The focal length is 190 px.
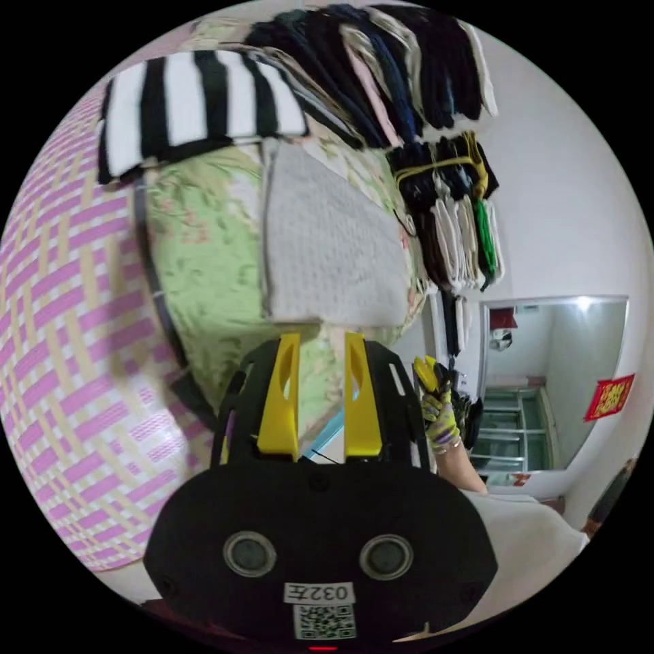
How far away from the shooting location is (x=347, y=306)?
0.25 metres

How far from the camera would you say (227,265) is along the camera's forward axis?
14.5 centimetres

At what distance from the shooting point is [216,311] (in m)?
0.14

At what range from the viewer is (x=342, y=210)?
258 millimetres

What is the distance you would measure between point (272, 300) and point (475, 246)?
58.6 centimetres

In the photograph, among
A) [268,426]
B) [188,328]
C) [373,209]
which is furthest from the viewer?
[373,209]

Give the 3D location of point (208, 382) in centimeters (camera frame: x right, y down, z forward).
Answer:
(-10.5, 4.2, 14.7)

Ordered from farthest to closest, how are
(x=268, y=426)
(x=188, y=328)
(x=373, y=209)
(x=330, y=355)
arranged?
(x=373, y=209)
(x=330, y=355)
(x=188, y=328)
(x=268, y=426)

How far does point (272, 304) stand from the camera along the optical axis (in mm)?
166

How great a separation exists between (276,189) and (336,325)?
173 mm

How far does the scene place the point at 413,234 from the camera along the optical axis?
53.4cm

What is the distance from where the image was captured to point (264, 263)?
16.5 centimetres

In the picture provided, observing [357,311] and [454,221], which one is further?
[454,221]

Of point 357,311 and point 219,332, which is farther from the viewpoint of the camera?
point 357,311

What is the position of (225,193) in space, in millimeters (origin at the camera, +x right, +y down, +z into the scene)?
(-96, -131, 135)

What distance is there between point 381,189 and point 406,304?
0.32 m

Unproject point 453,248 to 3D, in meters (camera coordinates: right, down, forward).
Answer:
(0.367, -0.252, 0.460)

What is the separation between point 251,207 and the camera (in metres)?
0.15

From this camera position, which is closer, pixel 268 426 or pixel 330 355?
pixel 268 426

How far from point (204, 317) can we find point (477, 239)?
0.66 metres

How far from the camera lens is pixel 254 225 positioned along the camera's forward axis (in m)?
0.15

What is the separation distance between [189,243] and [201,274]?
3.1 cm

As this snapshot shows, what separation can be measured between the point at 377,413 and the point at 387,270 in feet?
1.14
